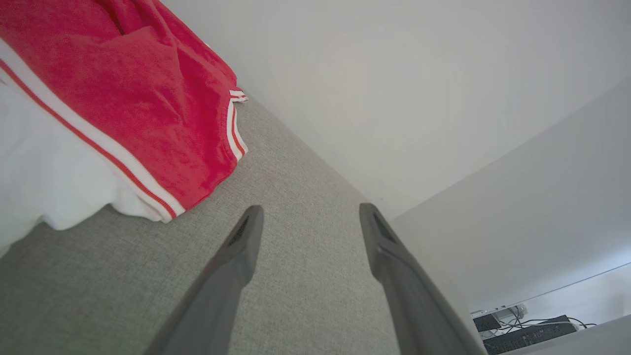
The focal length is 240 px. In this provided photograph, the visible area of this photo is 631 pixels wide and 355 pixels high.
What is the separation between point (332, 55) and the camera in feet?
1.768

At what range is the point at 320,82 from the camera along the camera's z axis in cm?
57.8

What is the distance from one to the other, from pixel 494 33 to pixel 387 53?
0.757 ft

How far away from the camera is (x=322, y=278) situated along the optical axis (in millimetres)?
244

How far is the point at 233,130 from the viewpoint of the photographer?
244 mm

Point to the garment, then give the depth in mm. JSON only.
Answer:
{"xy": [133, 99], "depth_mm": 174}

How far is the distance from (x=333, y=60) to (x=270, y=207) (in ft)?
1.371

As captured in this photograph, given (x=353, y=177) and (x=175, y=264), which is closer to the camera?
(x=175, y=264)

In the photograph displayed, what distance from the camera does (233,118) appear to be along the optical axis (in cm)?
25.7

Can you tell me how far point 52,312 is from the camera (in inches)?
4.22

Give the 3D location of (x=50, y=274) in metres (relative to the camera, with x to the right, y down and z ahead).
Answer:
(-0.134, 0.053, 0.113)

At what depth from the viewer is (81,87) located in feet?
0.516

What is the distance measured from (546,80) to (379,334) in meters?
0.699

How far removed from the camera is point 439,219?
87.2 centimetres

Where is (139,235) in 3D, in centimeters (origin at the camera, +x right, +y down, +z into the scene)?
(-11.2, 4.3, 15.2)

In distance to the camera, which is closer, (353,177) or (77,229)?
(77,229)

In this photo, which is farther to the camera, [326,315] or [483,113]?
[483,113]

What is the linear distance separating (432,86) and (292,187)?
1.536 ft
